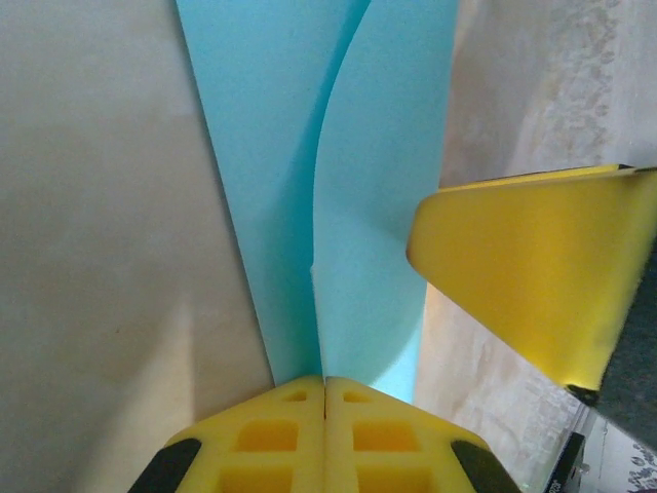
(1) dist the paper at x=358, y=205 to the spot at x=158, y=60 in m? Roughly is fine.
Solution: around 0.05m
(2) From the camera, how far is the paper at x=358, y=205 in m? Roughly is fine.
Solution: around 0.10m
(3) what's the real distance the spot at x=164, y=290 to the spot at x=292, y=151
(in m) Roughly is fine.
Solution: around 0.04m
(4) Please tell me whether the spot at x=292, y=151 or the spot at x=591, y=473 is farther from the camera.
Solution: the spot at x=591, y=473
(5) Which is at a greater distance from the camera, the spot at x=515, y=80 or the spot at x=317, y=87?
Solution: the spot at x=515, y=80
(6) Let me know the depth of the spot at x=164, y=290. (in m) Roughly is fine.
Solution: around 0.07m
(7) Camera-to-spot at x=85, y=462 range in m? Roughly is fine.
Solution: around 0.06m
(8) Distance from the spot at x=591, y=473 to the spot at x=317, y=87 in m? Roughly is fine.
Solution: around 0.71m
